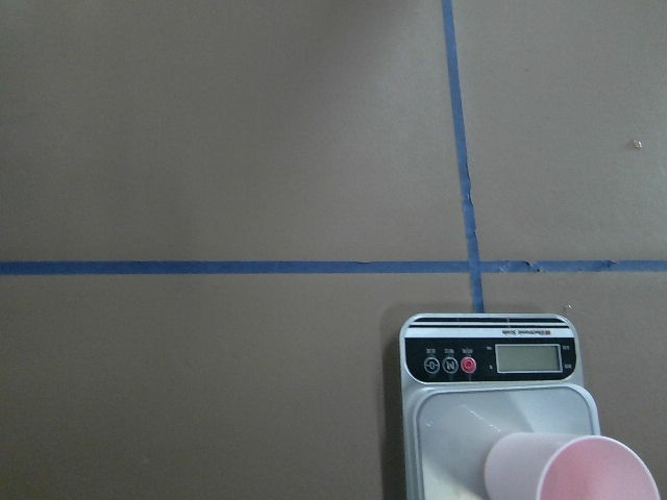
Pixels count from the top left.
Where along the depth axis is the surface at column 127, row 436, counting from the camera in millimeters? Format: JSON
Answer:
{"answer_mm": 347}
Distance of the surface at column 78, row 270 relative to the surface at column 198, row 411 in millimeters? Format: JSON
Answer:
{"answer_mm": 139}
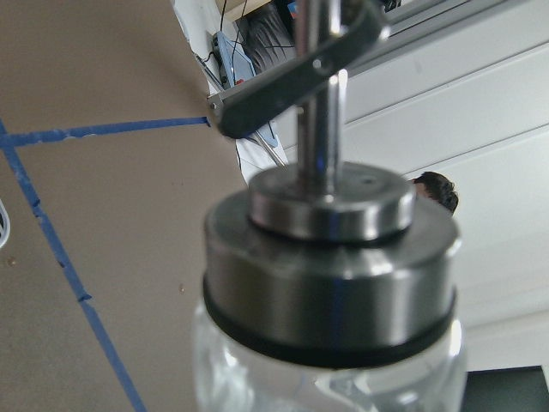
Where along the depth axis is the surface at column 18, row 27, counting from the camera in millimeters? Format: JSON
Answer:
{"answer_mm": 333}
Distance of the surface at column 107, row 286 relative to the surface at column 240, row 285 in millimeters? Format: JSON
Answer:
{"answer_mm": 200}
